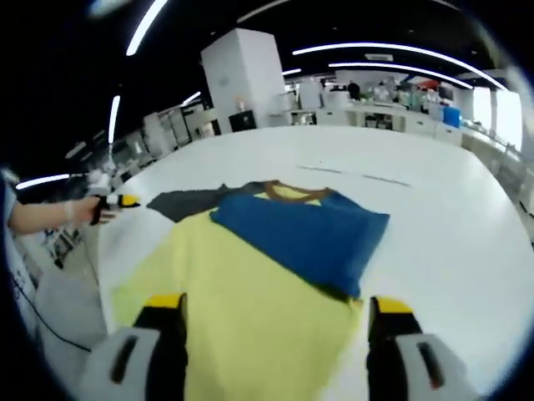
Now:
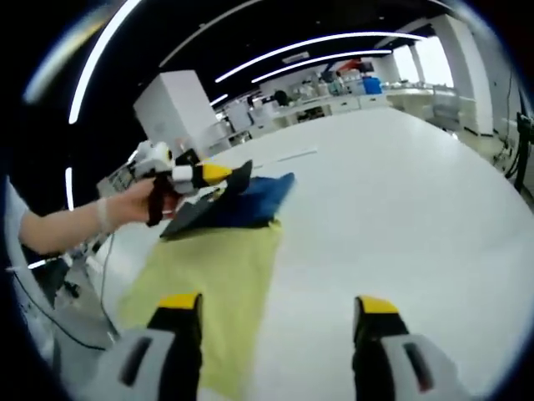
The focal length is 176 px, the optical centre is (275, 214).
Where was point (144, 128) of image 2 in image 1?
[207, 77]
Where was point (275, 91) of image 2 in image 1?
[350, 82]
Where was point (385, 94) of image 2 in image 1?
[461, 131]
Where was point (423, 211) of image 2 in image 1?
out of view
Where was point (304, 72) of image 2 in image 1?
[384, 74]
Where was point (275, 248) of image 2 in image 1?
[345, 347]
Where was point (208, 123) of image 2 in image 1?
[275, 91]
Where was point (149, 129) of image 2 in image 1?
[212, 80]
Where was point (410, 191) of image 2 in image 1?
[489, 311]
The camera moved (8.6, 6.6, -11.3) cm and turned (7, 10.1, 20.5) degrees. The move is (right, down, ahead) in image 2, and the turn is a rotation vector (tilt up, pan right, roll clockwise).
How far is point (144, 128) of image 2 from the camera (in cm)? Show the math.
Match in image 1: (207, 77)
Lens distortion: too large to triangulate
Estimated depth ≈ 236.6 cm
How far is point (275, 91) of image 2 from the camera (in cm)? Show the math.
Match in image 1: (350, 82)
Lens distortion: too large to triangulate
Estimated depth ≈ 528.5 cm
